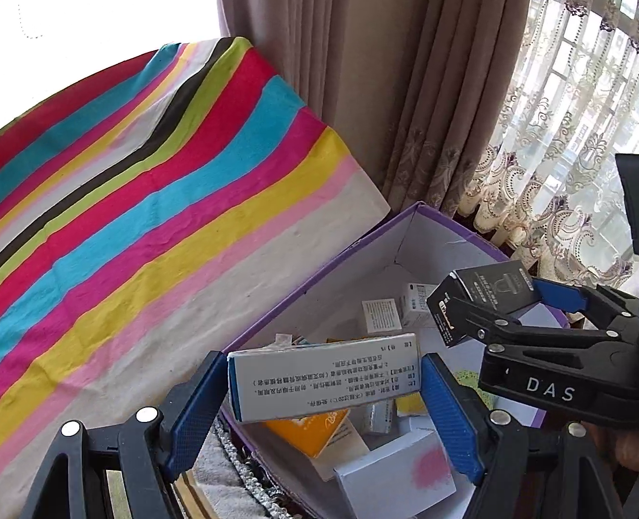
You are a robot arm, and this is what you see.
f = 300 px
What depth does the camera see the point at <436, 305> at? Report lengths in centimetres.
It's about 17.4 cm away.
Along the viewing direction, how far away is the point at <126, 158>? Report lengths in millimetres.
Looks like 392 mm.
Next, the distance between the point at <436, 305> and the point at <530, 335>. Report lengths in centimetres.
It's about 7.8 cm.
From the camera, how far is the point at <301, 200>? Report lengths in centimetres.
The depth is 33.3 cm.
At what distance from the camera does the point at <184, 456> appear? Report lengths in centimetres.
The camera is 6.3 cm from the point at <184, 456>.
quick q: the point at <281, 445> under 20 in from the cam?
Yes
